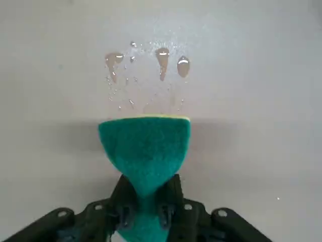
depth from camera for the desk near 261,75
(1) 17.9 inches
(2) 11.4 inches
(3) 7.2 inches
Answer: (3)
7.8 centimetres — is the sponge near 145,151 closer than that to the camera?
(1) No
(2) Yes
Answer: (1)
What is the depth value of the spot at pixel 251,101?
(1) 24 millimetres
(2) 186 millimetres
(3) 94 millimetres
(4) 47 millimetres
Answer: (2)
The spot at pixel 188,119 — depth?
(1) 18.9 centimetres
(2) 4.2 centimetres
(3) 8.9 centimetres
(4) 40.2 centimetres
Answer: (1)
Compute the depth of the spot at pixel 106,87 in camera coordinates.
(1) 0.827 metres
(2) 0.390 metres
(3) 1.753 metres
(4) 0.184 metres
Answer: (4)
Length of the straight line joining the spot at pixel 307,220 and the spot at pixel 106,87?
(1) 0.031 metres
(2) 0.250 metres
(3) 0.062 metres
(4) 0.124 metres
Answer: (2)
